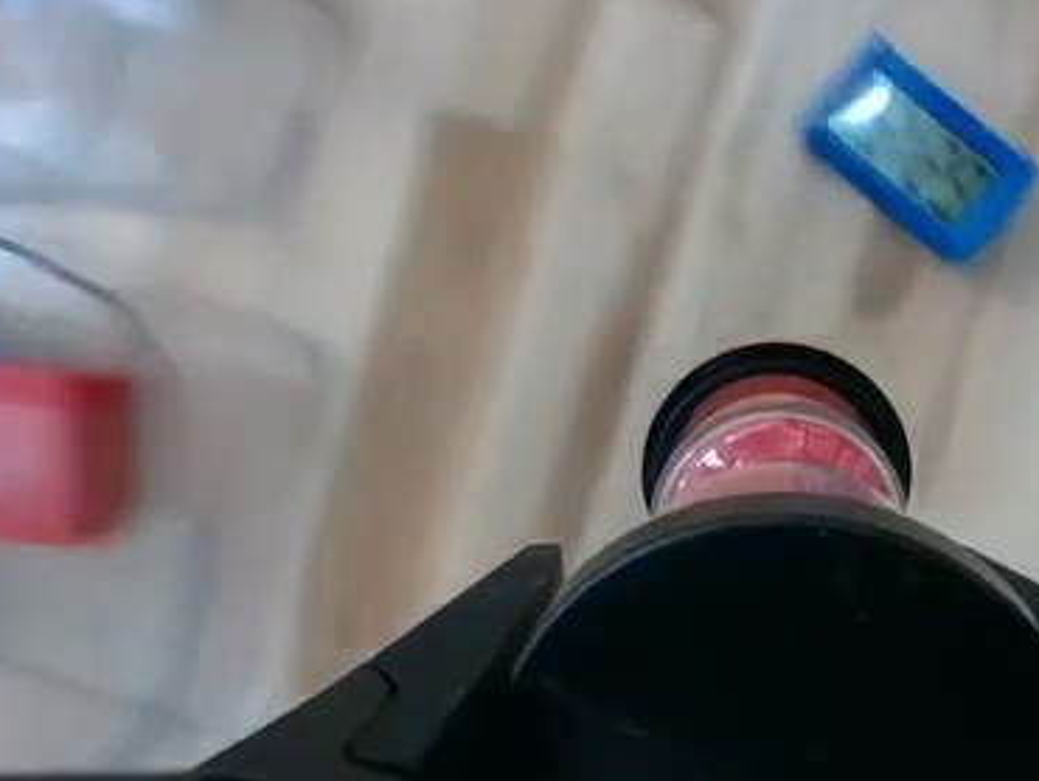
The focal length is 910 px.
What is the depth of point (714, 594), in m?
0.07
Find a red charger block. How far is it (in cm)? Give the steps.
Position in the image: (35, 419)
Edge pixels: (35, 366), (35, 543)
Apparent span = 543 - 366 = 177 px
Real span ≈ 5.5 cm
Distance from the camera = focal length · real span / apparent span = 910 · 5.5 / 177 = 28.3 cm
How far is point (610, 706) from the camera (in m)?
0.07
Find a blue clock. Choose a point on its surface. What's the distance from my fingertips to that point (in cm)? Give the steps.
Where the fingertips would meet: at (739, 601), depth ≈ 11.0 cm
Blue clock: at (894, 136), depth ≈ 26.4 cm
Forward = object depth - fingertip depth = 26.4 - 11.0 = 15.4 cm
Right of the fingertips ≈ 6.0 cm
Down from the fingertips ≈ -10.8 cm
Straight-line distance = √(forward² + right² + down²) = √(15.4² + 6.0² + (-10.8)²) = 19.7 cm
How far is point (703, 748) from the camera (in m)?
0.07
